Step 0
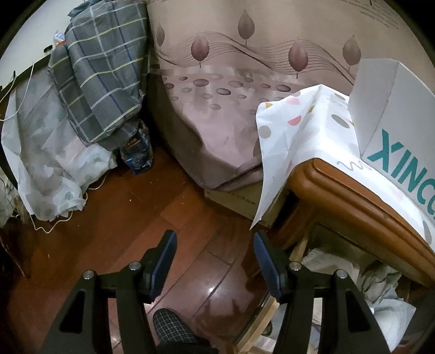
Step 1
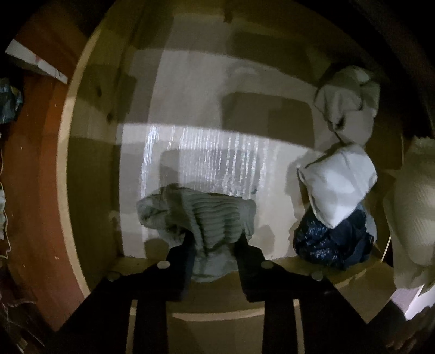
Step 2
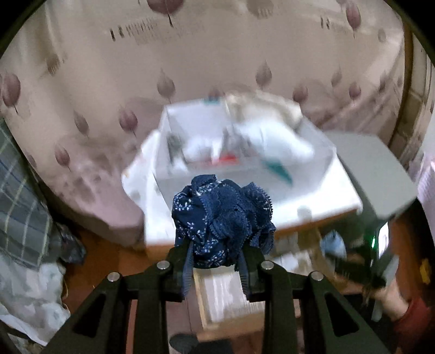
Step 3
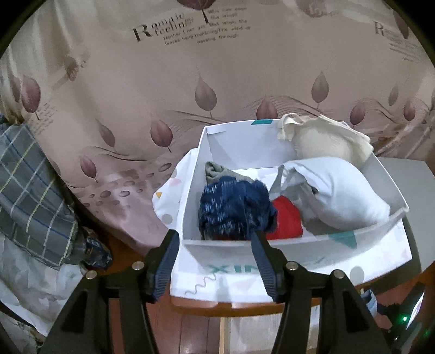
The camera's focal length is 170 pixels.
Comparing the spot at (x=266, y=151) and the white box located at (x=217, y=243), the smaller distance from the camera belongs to the white box located at (x=217, y=243).
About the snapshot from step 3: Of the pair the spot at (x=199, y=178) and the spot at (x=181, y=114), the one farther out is the spot at (x=181, y=114).
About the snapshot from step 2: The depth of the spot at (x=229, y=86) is 43.2 centimetres.
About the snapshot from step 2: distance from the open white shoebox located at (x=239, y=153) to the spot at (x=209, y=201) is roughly 21.9 centimetres
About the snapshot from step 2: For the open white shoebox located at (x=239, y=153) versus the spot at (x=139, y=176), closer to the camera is the open white shoebox located at (x=239, y=153).
